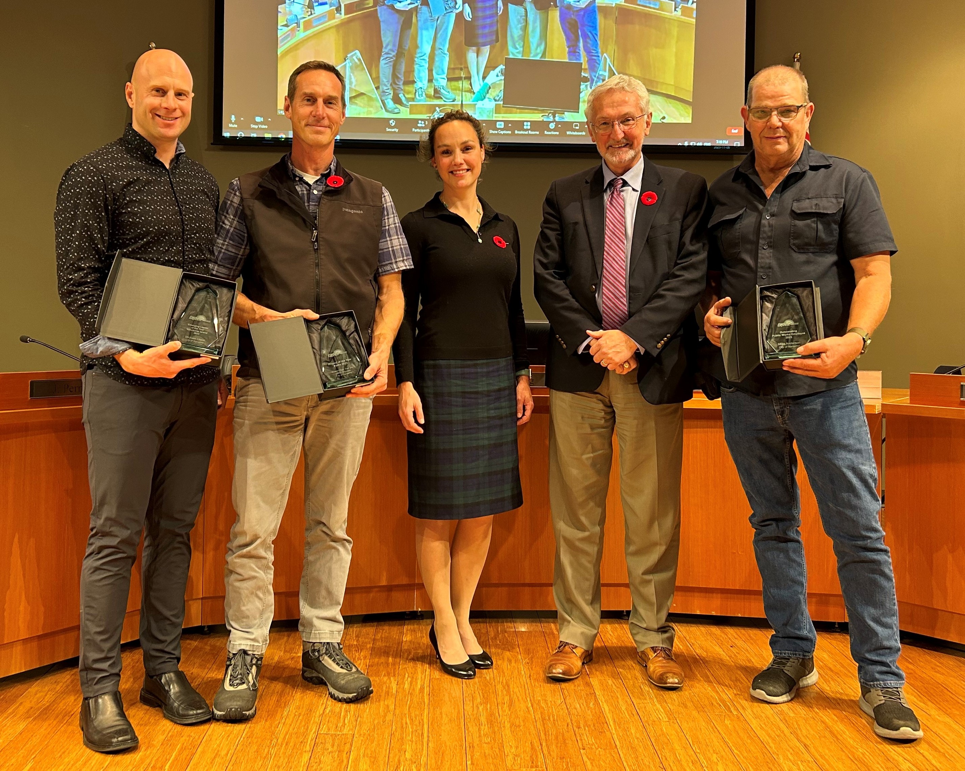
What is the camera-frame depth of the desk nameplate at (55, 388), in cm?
229.1
